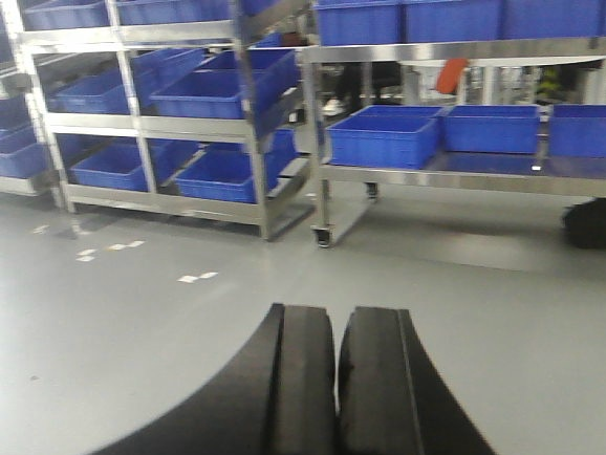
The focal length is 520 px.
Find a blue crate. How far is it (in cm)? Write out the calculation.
Pixel: (432, 20)
Edge pixels: (406, 21), (500, 21)
Apparent span = 500 − 406 = 94 px
True span ≈ 33.5 cm
Depth = focal length × true span ÷ apparent span = 520 × 33.5 ÷ 94 = 185.3 cm
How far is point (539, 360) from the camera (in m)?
1.523
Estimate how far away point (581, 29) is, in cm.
180.9
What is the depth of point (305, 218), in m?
2.586
